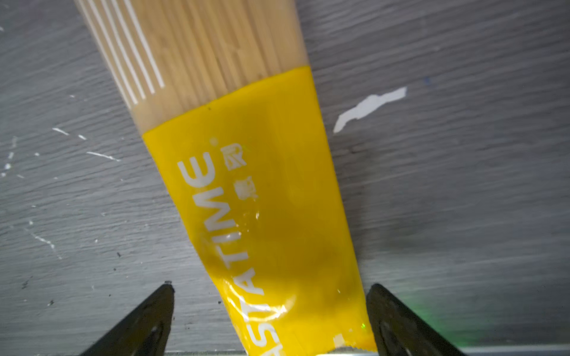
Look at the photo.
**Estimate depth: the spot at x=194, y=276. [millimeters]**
Close to 135 mm.

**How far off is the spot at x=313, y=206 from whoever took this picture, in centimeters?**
Somewhere near 8.3 cm.

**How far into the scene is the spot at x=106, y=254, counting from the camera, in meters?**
0.140 m from the camera.

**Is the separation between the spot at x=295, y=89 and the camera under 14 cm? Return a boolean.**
True

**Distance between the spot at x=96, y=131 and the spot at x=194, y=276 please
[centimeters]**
Around 10.0 cm.

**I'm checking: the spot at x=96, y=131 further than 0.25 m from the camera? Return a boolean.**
False

